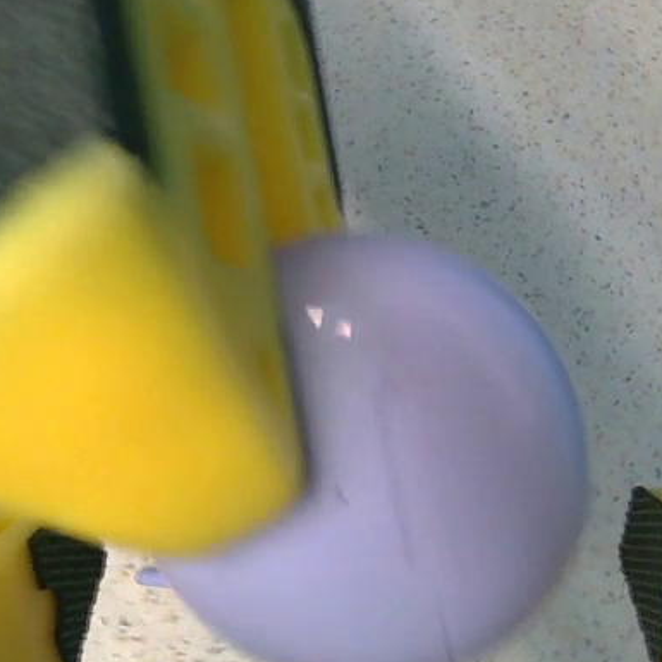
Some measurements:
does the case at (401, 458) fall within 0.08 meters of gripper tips Yes.
